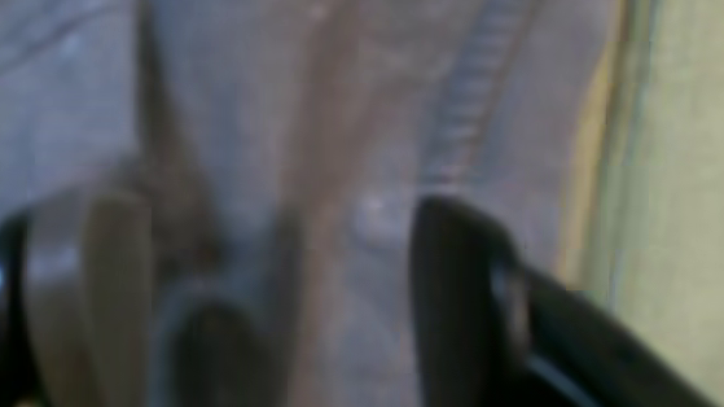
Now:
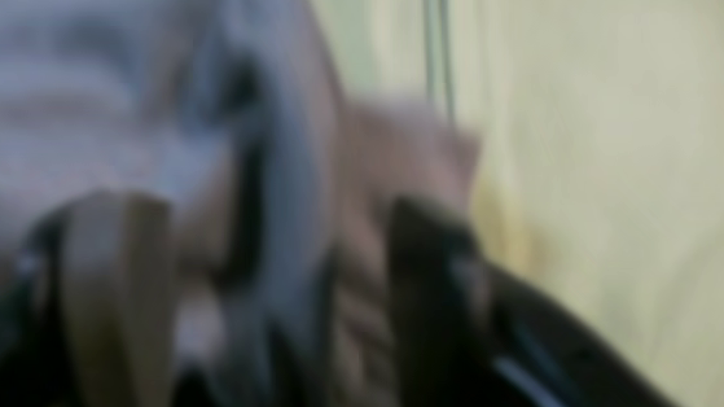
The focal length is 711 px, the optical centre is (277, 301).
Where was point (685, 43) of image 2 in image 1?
out of view
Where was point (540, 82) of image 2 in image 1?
out of view
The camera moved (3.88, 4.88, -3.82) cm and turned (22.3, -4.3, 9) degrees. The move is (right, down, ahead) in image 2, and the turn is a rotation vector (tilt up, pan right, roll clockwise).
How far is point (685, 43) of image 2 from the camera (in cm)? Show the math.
In image 1: out of view, so can't triangulate
Depth by eye ≈ 20.3 cm
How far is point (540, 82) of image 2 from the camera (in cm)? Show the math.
In image 1: out of view, so can't triangulate
Depth by eye ≈ 19.8 cm
